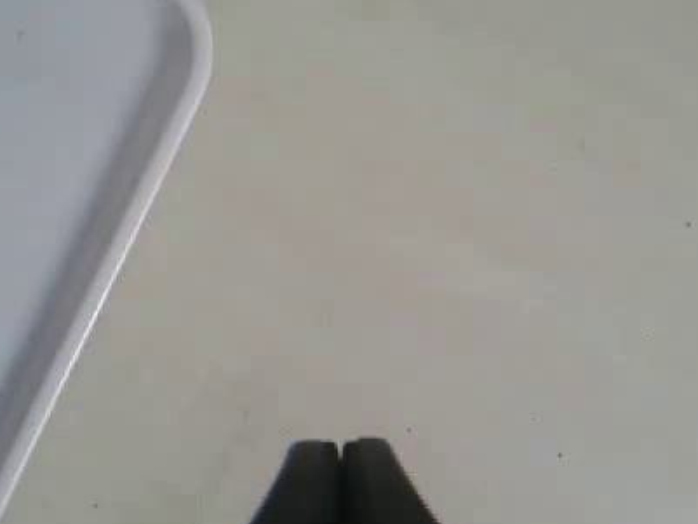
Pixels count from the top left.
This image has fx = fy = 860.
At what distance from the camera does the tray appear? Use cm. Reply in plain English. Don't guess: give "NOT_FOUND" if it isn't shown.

Roughly 28.7 centimetres.

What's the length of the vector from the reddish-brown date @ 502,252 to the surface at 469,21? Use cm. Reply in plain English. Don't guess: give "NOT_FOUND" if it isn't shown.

NOT_FOUND

